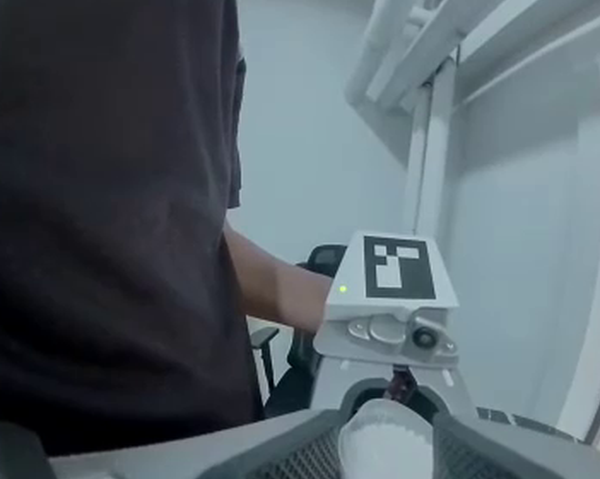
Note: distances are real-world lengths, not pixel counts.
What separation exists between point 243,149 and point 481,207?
4.090ft

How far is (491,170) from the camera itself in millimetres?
842

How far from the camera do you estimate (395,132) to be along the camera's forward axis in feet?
4.77

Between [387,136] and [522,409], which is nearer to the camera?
[522,409]

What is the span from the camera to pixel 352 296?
162 millimetres

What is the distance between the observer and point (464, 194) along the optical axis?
102.3 cm

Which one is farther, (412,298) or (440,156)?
(440,156)

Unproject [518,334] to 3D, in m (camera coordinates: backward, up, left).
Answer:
(-0.567, -0.284, -0.664)

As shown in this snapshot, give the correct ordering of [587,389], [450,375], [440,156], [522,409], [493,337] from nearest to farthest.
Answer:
[450,375] → [587,389] → [522,409] → [493,337] → [440,156]

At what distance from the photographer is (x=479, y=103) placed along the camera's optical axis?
3.158 feet

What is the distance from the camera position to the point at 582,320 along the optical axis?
356mm

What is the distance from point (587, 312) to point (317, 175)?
1.36 meters

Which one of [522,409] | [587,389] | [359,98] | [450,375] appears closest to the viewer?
[450,375]

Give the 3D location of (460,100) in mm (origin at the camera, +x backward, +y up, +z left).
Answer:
(-1108, 765, -766)

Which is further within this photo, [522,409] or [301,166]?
[301,166]

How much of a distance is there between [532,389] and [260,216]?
4.747 feet

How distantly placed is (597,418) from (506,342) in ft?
1.42

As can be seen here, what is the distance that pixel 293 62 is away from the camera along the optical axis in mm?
1469

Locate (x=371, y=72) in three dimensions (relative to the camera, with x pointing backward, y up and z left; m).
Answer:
(-1.162, 0.831, -0.298)

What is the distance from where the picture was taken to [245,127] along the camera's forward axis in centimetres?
148.1

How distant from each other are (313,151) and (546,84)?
3.760 feet

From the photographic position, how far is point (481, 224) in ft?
2.85

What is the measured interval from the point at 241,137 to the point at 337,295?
1.49m
